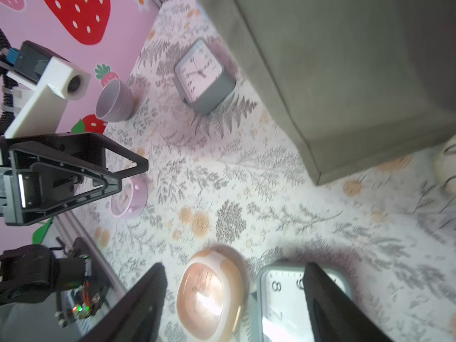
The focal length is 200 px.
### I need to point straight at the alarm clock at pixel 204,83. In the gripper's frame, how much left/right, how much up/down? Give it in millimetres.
You'd move 66 mm left and 50 mm up.

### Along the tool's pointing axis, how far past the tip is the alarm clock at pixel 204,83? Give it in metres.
The alarm clock at pixel 204,83 is 0.36 m ahead.

